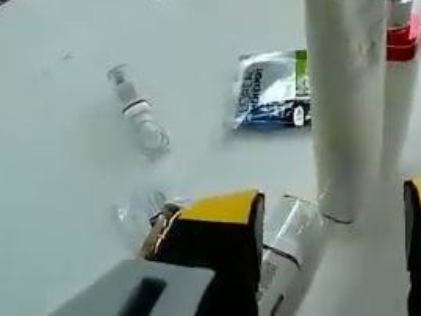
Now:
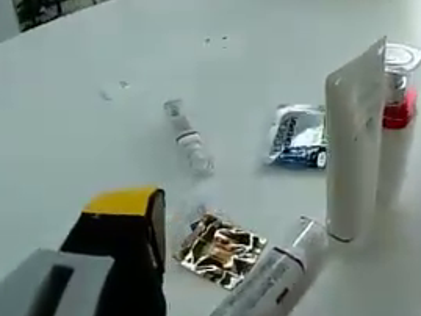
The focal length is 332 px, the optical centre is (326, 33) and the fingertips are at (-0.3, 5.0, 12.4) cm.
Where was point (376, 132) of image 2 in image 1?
[379, 65]
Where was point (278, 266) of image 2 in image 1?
[266, 267]
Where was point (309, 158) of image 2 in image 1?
[283, 116]
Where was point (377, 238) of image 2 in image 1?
[383, 214]
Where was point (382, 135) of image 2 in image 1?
[386, 70]
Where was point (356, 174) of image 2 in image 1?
[355, 127]
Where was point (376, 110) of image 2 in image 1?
[378, 32]
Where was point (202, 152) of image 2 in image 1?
[153, 124]
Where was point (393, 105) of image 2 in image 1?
[396, 28]
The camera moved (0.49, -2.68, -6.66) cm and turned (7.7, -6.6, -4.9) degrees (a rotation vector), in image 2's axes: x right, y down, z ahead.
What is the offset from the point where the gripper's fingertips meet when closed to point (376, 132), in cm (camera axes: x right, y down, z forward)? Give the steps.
Same point in image 1: (379, 65)
Lens distortion: small
With the camera's turn undone = (379, 65) rotated by (-7.7, 6.6, 4.9) degrees = (416, 119)
Parallax in x = 416 − 376 = 40 px
Pixels from centre = 416 − 326 = 90 px
Depth = (focal length × move right − pixels from centre × move ahead) / parallax = (332 × 0.49 − 90 × (-6.66)) / 40 = (162.68 − (-599.4)) / 40 = 762.08 / 40 = 19.1 cm
Right of the camera ≈ 3.0 cm
Down from the camera ≈ 5.9 cm
Offset = (right, down, depth) − fingertips = (3.0, 5.9, 19.1) − (-0.3, 5.0, 12.4) = (3.3, 0.9, 6.7) cm
Would the fingertips close on that exact spot? no
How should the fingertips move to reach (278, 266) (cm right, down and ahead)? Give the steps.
Same point in image 1: (266, 267)
Lens distortion: too large to triangulate
Depth ≈ 19.8 cm
Right of the camera ≈ -3.5 cm
Down from the camera ≈ 17.1 cm
Offset = (right, down, depth) − fingertips = (-3.5, 17.1, 19.8) − (-0.3, 5.0, 12.4) = (-3.2, 12.1, 7.4) cm
Would the fingertips close on that exact spot? no
